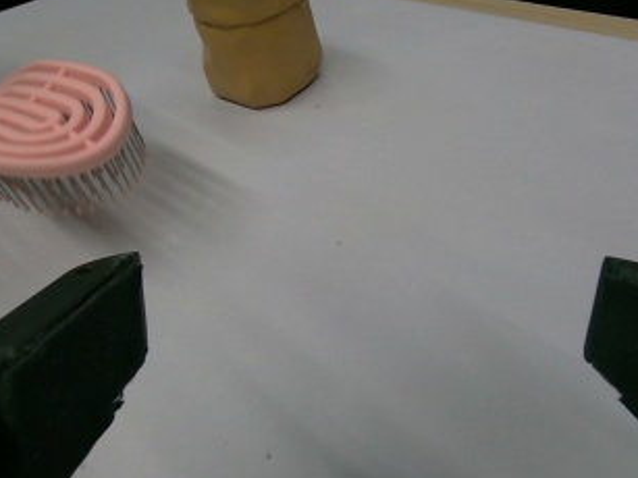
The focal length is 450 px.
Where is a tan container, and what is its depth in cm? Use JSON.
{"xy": [256, 38], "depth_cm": 27.4}
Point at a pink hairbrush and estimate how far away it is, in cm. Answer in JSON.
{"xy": [36, 123], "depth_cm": 19.8}
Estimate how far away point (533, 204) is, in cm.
22.2
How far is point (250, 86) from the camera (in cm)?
29.5
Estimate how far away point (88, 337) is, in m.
0.068
